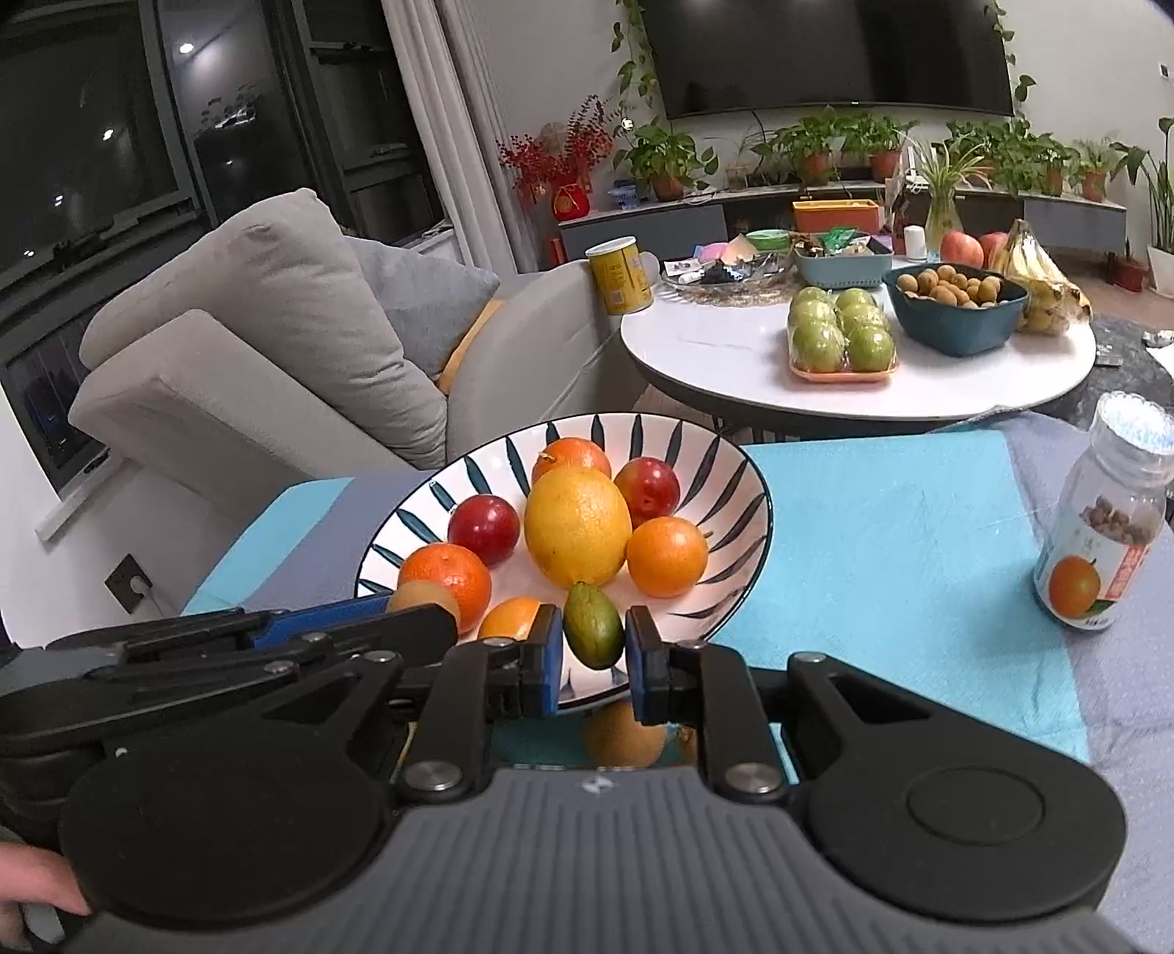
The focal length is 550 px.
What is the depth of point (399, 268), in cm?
69.0
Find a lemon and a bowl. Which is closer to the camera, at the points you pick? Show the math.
Lemon: at (577, 525), depth ≈ 21.0 cm
Bowl: at (960, 332), depth ≈ 51.3 cm
Depths: 21.0 < 51.3
Closer to the camera: lemon
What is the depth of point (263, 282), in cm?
41.4
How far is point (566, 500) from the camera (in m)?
0.21
